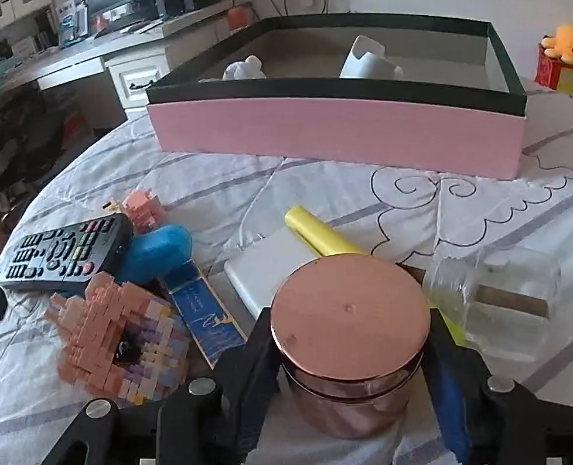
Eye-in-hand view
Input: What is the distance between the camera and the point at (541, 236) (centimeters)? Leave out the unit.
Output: 15.5
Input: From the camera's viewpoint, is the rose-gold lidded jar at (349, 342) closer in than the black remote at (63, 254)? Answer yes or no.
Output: yes
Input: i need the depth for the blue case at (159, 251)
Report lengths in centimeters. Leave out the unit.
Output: 16.4
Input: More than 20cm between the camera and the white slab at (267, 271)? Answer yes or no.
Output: no
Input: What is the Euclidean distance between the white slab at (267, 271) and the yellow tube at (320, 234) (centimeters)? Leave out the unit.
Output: 3.0
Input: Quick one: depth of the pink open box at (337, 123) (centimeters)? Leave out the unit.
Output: 22.0
